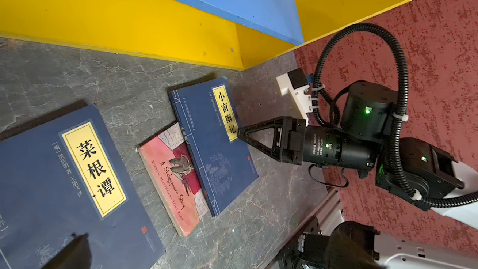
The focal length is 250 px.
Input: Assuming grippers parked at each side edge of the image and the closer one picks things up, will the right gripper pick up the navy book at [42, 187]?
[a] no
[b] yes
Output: a
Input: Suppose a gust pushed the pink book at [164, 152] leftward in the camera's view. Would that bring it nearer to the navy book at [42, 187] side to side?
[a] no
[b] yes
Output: b
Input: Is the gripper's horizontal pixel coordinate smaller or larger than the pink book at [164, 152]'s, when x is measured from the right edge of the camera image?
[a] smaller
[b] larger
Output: a
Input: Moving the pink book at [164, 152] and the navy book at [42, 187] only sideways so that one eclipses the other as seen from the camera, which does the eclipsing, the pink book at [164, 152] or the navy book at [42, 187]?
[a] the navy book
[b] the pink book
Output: a
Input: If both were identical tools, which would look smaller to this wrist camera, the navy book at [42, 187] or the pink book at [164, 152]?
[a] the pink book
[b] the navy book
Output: a
